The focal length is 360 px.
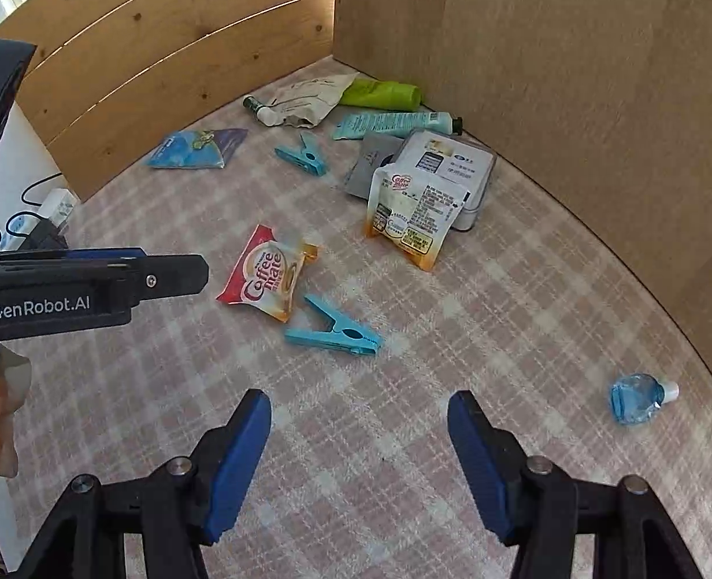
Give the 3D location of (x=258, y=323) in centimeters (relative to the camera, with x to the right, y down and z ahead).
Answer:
(-6.2, 2.1, 21.8)

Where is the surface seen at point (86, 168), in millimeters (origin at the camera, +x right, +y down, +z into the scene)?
(-306, -141, 302)

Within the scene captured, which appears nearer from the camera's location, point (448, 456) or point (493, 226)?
point (448, 456)

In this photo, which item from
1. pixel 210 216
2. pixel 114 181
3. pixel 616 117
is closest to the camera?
pixel 616 117

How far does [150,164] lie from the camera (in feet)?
1.035

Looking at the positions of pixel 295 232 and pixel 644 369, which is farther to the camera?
pixel 295 232

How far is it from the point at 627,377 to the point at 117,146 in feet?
1.647

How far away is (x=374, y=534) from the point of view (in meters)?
0.151

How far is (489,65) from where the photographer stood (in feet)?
0.722

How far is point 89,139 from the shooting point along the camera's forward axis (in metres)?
0.287

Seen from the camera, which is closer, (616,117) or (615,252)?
(616,117)

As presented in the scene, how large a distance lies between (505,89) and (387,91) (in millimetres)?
112

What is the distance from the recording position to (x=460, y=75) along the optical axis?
0.815 ft

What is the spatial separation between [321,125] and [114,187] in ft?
0.789

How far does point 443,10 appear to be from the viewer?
0.220 m

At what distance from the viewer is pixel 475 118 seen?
0.261m

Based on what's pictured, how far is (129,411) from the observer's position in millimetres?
198

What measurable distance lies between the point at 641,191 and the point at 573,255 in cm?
6.9

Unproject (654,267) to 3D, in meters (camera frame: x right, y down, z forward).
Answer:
(0.203, -0.017, 0.179)

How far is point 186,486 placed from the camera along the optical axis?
6.4 cm

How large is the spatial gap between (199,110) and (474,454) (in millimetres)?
418

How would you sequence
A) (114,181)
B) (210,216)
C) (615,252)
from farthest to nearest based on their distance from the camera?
(114,181) → (210,216) → (615,252)

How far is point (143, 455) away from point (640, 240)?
36.0 centimetres
